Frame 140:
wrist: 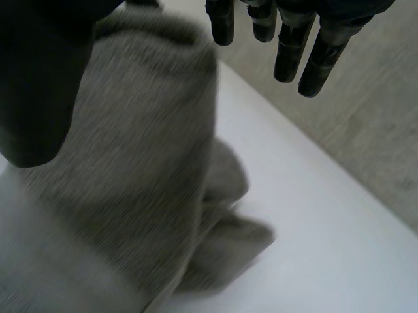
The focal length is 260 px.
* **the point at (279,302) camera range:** 33.4 centimeters
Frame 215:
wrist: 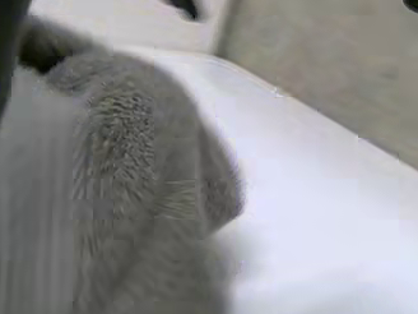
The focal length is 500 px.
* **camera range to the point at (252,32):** 87.7 centimeters
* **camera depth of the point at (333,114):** 74.3 centimeters
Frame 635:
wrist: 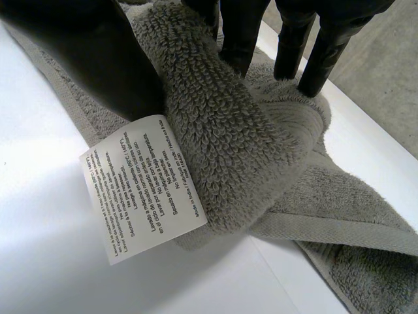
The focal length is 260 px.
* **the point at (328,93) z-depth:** 56.3 centimeters
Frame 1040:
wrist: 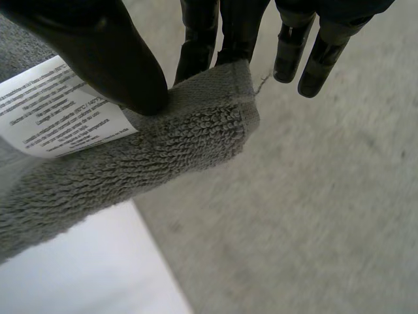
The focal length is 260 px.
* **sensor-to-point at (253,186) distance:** 62.3 centimeters
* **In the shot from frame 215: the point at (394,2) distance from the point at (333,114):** 18.1 centimeters
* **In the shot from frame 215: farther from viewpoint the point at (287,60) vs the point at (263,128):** The point at (287,60)
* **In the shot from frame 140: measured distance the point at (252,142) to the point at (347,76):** 33.5 centimeters
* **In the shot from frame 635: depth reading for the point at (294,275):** 16.3 centimeters
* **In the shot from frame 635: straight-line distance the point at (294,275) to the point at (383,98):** 55.4 centimeters
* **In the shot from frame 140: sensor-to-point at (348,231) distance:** 48.1 centimeters
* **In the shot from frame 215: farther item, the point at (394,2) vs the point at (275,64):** The point at (275,64)
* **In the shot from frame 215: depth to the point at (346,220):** 47.9 centimeters
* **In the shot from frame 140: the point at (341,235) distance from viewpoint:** 46.6 centimeters
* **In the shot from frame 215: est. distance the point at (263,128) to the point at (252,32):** 29.6 centimeters
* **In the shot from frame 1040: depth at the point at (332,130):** 58.6 centimeters
